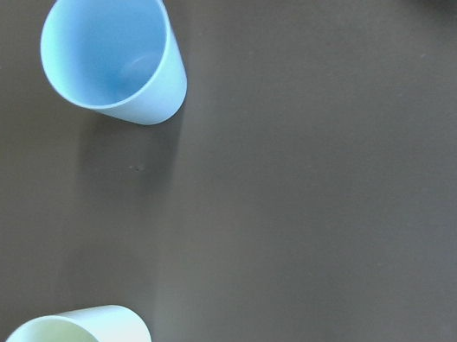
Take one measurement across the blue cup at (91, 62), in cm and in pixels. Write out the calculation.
True span ≈ 8.5 cm
Opposite edges: (42, 62), (182, 62)
Span in the image = 182 - 42 = 140 px
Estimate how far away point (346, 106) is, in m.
0.276
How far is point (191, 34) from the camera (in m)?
0.301
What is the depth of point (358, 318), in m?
0.269
